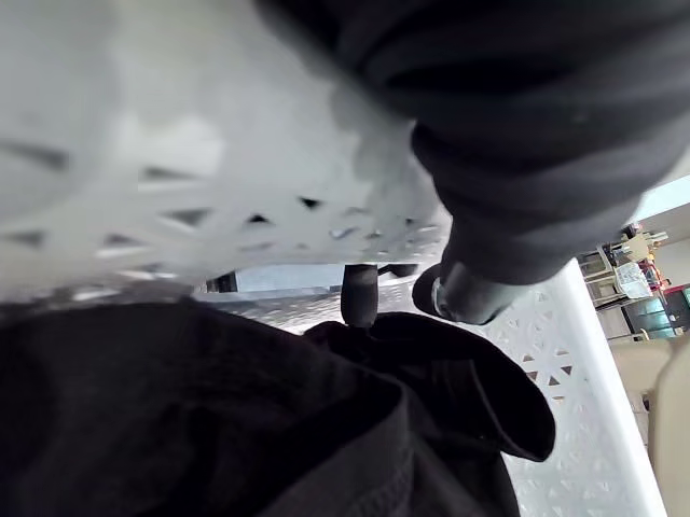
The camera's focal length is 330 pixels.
Find which of the point at [480, 340] and the point at [231, 498] lies farther from the camera. Reply in plain English. Of the point at [480, 340] and the point at [231, 498], the more distant from the viewpoint is the point at [480, 340].
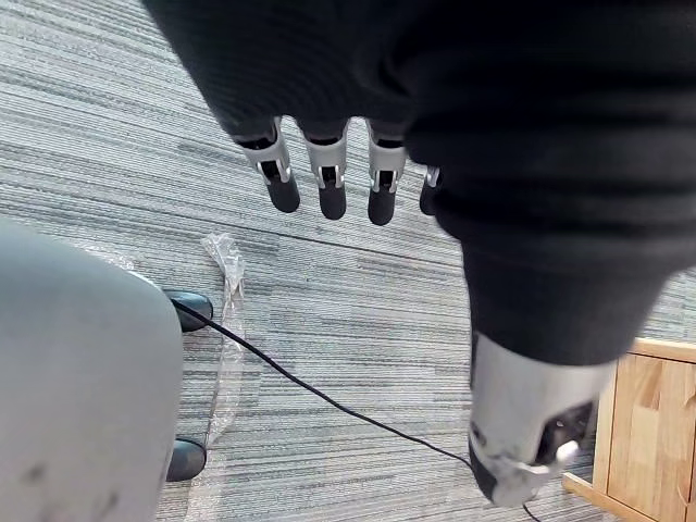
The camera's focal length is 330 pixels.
Find which of the point at [300, 38] and the point at [420, 363] lies farther from the camera. Reply in plain English. Of the point at [300, 38] and the point at [420, 363], the more distant from the viewpoint is the point at [420, 363].
